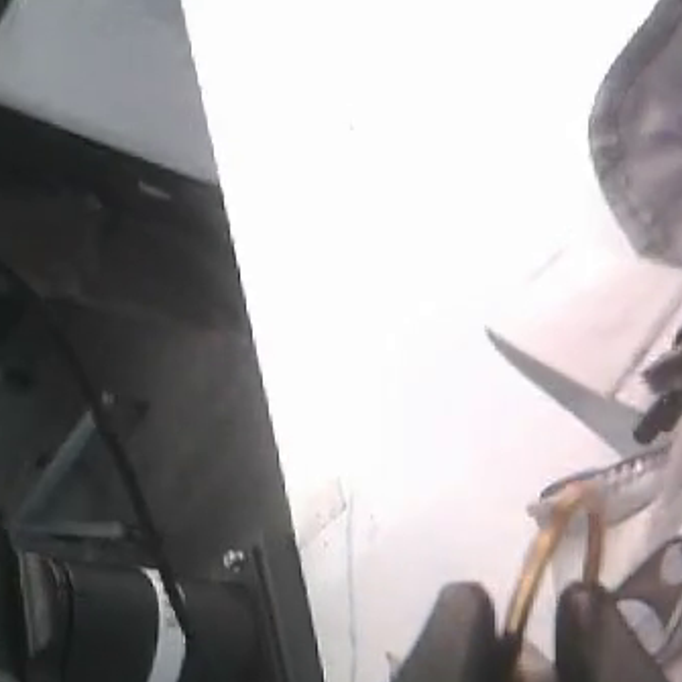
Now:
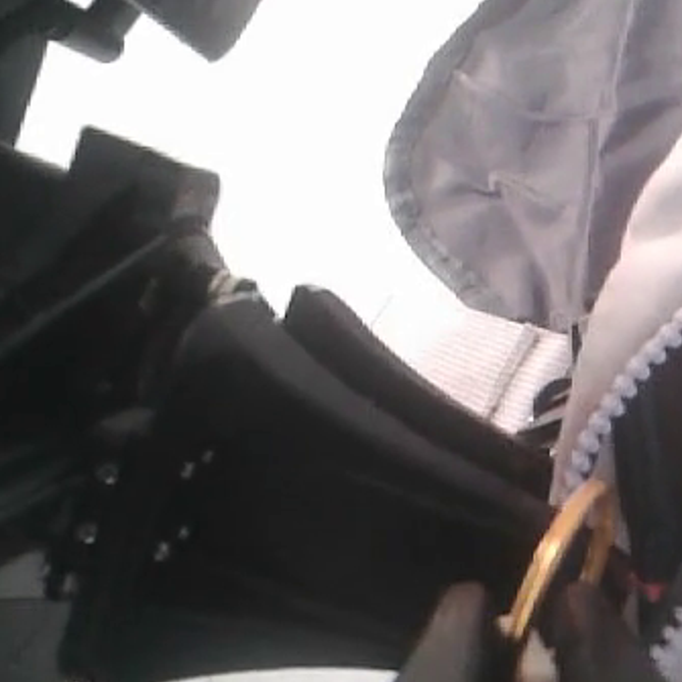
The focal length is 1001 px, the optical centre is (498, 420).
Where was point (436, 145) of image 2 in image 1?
[652, 88]
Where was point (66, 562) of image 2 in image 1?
moved
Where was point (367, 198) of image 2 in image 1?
[577, 135]
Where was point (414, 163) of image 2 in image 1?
[625, 104]
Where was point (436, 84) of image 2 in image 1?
[663, 24]
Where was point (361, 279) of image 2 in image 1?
[554, 219]
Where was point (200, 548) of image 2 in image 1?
moved
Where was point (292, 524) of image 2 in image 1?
moved
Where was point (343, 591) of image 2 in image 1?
moved
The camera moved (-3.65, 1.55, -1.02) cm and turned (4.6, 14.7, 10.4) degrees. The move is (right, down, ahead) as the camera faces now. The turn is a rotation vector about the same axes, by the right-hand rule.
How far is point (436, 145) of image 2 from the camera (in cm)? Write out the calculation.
Match in image 1: (652, 88)
Lens distortion: small
Corrected for the turn = (652, 88) rotated by (-4.6, -14.7, -10.4) degrees = (340, 176)
Disparity in x = 340 - 436 = -96 px
Pixels from centre = 340 - 498 = -158 px
Depth = (focal length · move right - pixels from centre · move ahead) / disparity = (1001 · (-3.65) - (-158) · (-1.02)) / (-96) = (-3653.65 - 161.16) / (-96) = -3814.81 / (-96) = 39.7 cm
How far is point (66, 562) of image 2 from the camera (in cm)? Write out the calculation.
Match in image 1: it moved, so can't triangulate
Depth by eye ≈ 14.7 cm
